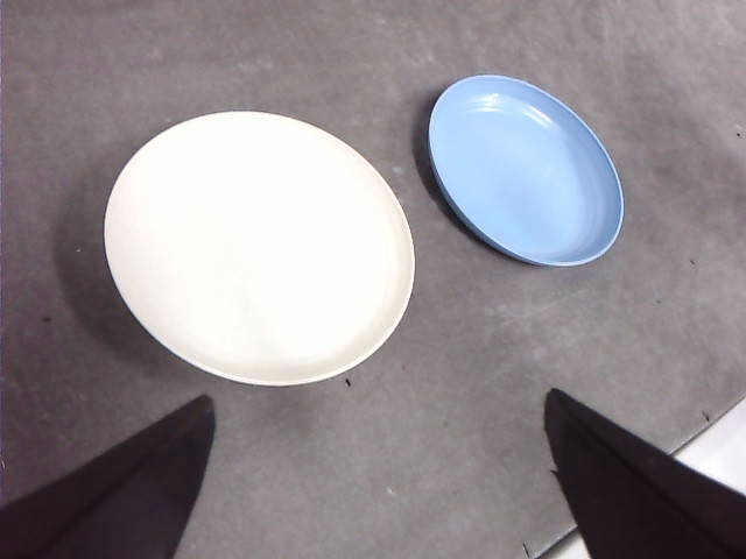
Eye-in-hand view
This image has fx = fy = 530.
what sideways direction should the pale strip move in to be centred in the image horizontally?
left
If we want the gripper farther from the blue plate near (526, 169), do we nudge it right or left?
left
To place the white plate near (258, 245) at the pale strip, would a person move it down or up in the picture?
down
